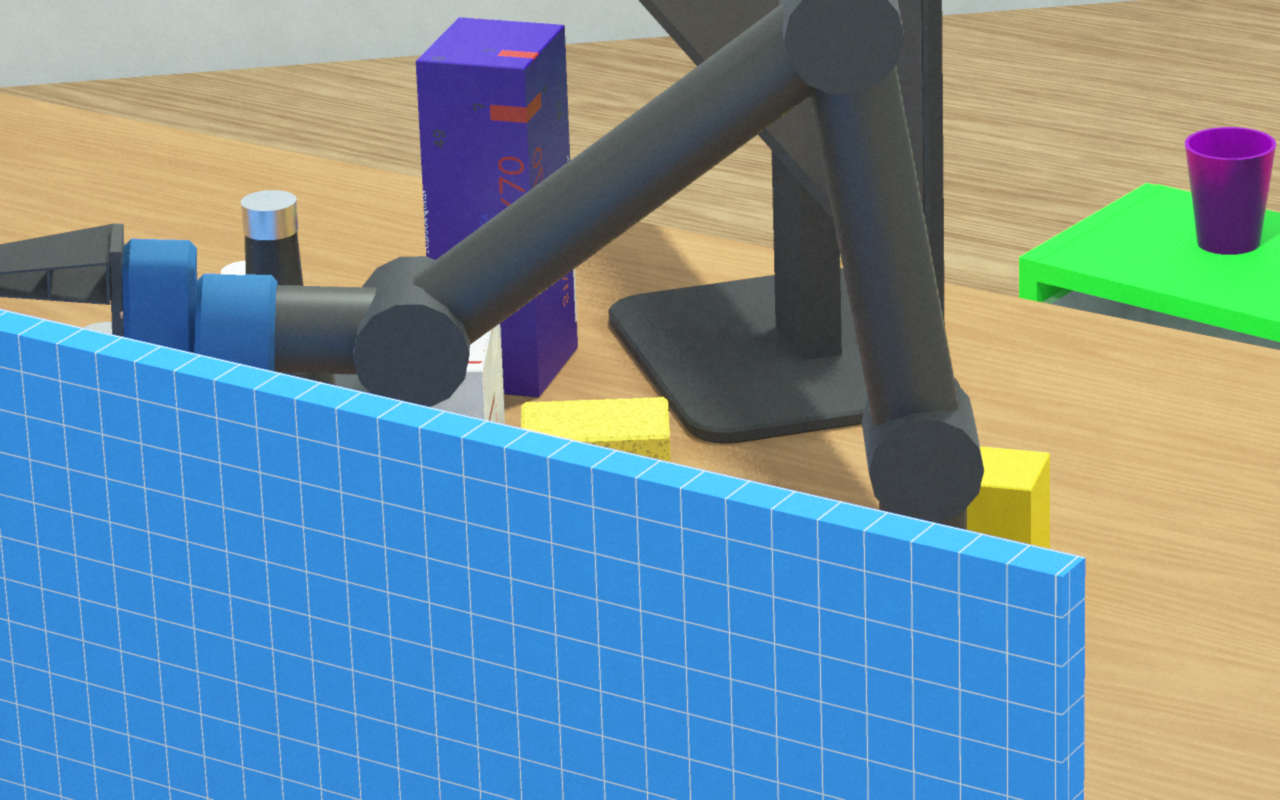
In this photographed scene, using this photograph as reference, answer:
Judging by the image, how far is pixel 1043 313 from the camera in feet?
9.933

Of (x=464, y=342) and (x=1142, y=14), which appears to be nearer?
(x=464, y=342)

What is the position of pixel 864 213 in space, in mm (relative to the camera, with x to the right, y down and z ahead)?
(113, -94, 2433)

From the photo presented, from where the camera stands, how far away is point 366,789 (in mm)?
2182

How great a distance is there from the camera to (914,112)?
262.9 centimetres

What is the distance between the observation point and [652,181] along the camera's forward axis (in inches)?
95.50

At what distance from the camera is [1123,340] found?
2985mm

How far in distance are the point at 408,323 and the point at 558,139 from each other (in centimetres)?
49.6

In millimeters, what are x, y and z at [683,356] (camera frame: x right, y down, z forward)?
(27, -27, 2960)

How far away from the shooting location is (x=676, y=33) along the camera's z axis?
3.088 m

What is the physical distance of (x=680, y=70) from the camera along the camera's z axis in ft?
18.565

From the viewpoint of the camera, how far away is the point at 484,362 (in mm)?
2770

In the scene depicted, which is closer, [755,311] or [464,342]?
[464,342]

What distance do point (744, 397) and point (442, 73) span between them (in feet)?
0.868

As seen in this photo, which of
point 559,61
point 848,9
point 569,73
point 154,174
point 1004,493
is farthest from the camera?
point 569,73

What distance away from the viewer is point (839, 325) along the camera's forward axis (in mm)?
2946

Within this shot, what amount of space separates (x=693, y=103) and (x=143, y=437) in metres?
0.382

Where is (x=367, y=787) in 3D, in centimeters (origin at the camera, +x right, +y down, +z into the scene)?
(-12.3, 17.4, 218.2)

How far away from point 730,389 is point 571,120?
2.630m

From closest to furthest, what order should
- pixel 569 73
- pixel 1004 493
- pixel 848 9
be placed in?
pixel 848 9
pixel 1004 493
pixel 569 73

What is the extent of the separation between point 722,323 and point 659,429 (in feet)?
0.662

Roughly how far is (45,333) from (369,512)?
186 millimetres

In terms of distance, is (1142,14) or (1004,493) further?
(1142,14)
